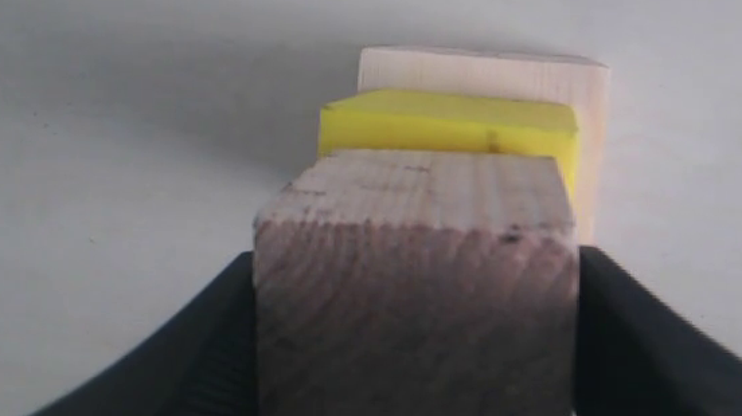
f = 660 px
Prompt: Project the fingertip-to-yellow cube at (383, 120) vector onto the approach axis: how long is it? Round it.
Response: 0.04m.

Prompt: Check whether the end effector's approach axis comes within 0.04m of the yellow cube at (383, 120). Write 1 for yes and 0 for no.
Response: 1

